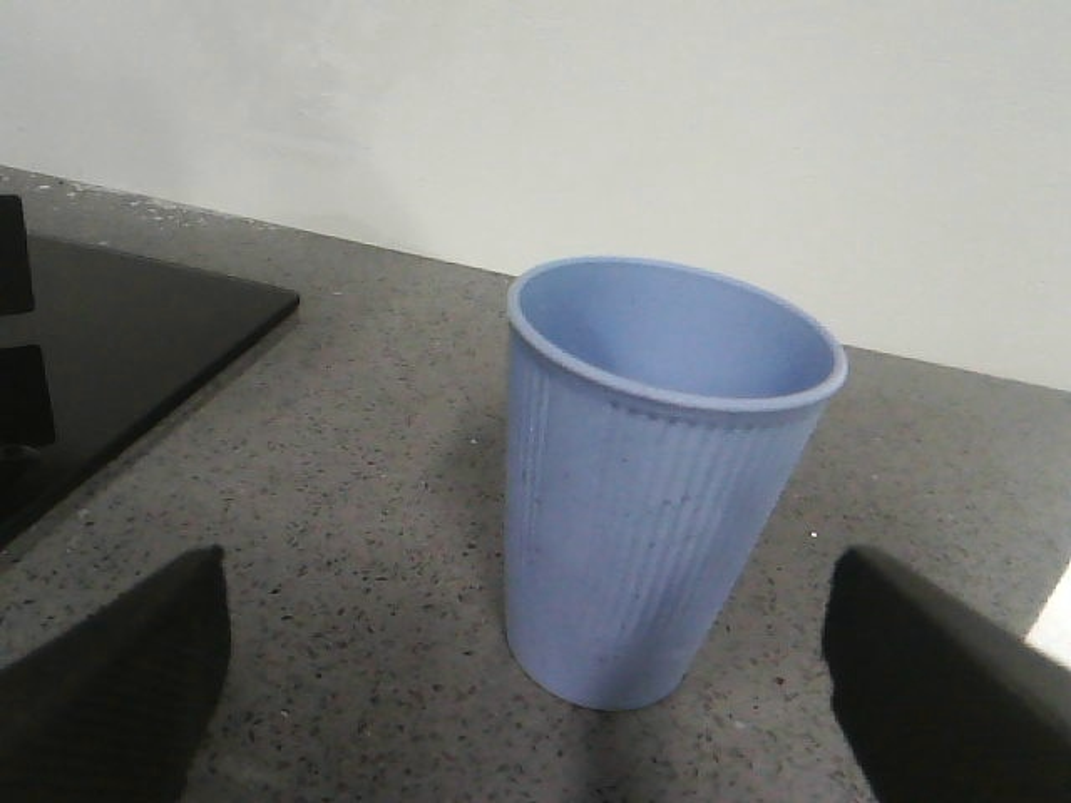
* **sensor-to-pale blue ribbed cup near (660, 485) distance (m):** 0.17
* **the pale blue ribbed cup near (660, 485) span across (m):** 0.06
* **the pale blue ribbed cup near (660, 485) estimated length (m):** 0.12
